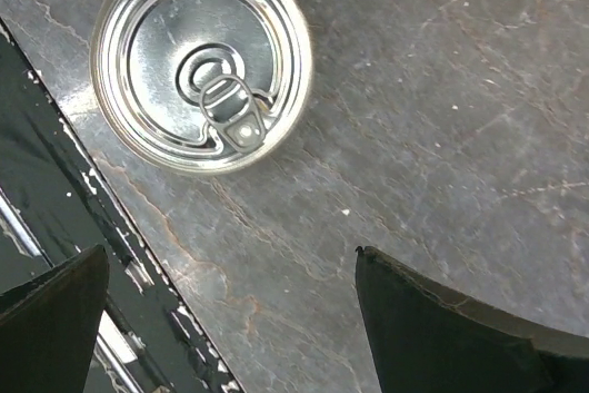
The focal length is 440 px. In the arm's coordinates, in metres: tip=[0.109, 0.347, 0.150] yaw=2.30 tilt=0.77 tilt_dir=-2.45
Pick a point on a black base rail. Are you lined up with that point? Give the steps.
Black base rail: at (2, 188)
Where the gripper would land if lowered straight down: (225, 213)
Gap right in the picture: about -0.143 m
Gap up in the picture: about 0.017 m
Picture right, in the arm's axes = (cos(yaw), sin(yaw)) = (cos(2.30), sin(2.30)) = (-0.666, 0.746)
Picture up, in the arm's axes = (-sin(yaw), cos(yaw)) = (-0.746, -0.666)
Move = gap right * picture right + gap up * picture up = -0.143 * (-0.666, 0.746) + 0.017 * (-0.746, -0.666) = (0.083, -0.118) m
Target = tip + move = (0.109, 0.347) + (0.083, -0.118) = (0.192, 0.229) m
Distance to move = sqrt(0.083^2 + (-0.118)^2) = 0.144 m
Lined up (within 0.02 m)? 0.144 >= 0.02, so no
